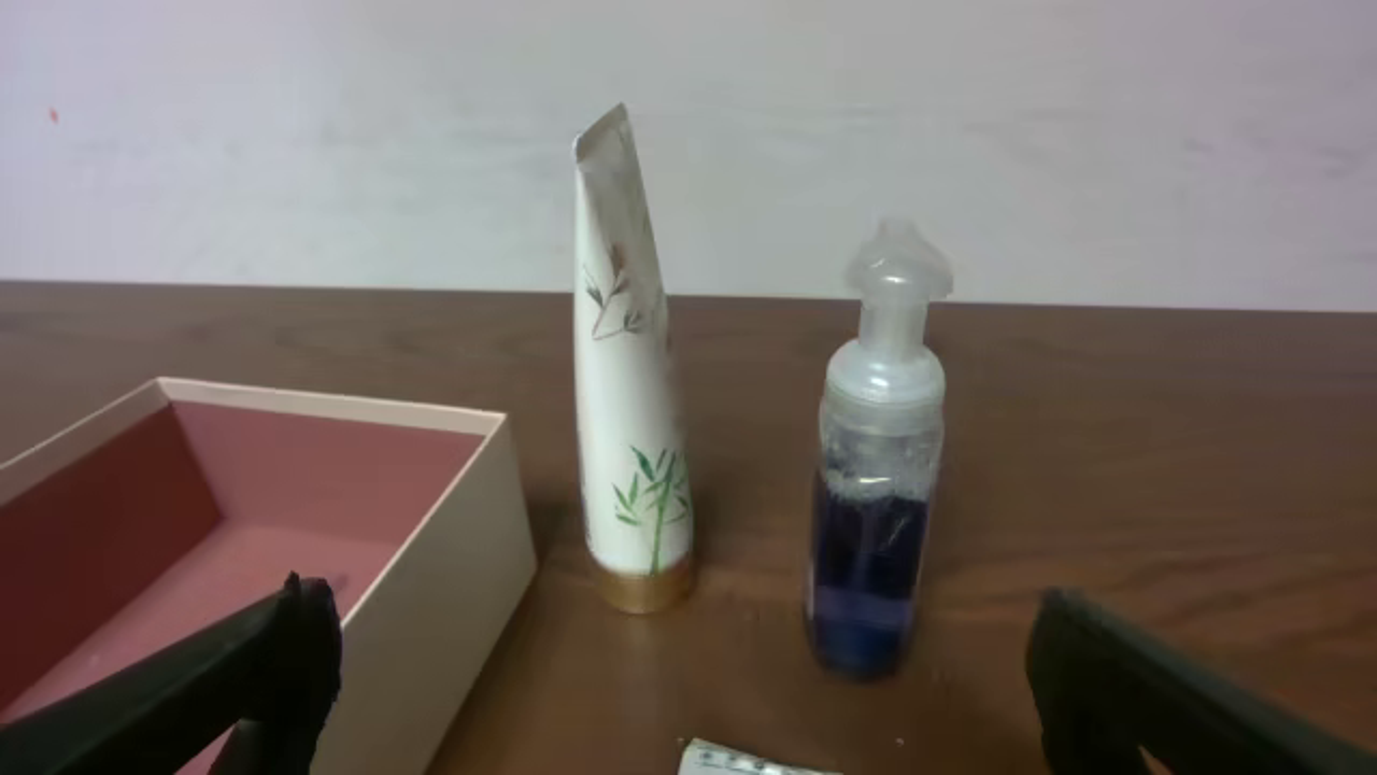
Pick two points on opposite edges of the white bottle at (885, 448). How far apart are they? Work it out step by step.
Real size ≈ 3.9 cm
Edge pixels: (822, 444), (938, 453)
Size in the image = sqrt((938 - 822)^2 + (453 - 444)^2) = 116 px
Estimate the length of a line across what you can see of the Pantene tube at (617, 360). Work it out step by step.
Real size ≈ 3.4 cm
Edge pixels: (575, 365), (667, 355)
Size in the image = sqrt((667 - 575)^2 + (365 - 355)^2) = 93 px
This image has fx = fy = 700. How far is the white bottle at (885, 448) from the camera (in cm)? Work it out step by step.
Distance = focal length * real size / size in the image = 700 * 3.9 / 116 = 23.5 cm
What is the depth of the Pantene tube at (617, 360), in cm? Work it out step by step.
Distance = focal length * real size / size in the image = 700 * 3.4 / 93 = 25.6 cm
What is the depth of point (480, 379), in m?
0.51
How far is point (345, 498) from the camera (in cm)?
34.3
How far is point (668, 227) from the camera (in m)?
0.59
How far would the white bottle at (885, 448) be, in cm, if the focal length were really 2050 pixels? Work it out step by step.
Distance = focal length * real size / size in the image = 2050 * 3.9 / 116 = 68.9 cm
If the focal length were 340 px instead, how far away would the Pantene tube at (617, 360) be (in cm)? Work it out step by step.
Distance = focal length * real size / size in the image = 340 * 3.4 / 93 = 12.4 cm
